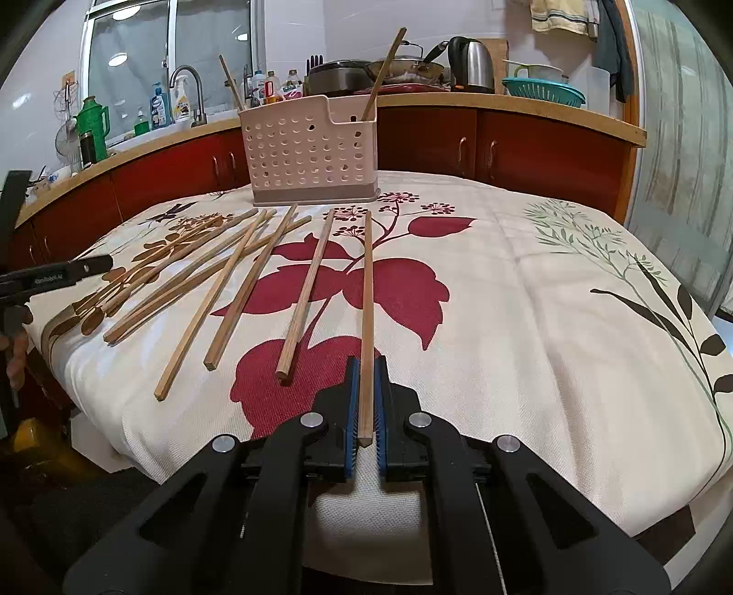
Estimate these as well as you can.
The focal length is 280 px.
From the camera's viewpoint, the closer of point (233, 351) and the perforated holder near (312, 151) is point (233, 351).
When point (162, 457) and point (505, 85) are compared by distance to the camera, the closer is point (162, 457).
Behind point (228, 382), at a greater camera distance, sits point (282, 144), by 193 mm.
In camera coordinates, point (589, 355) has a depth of 126 mm.
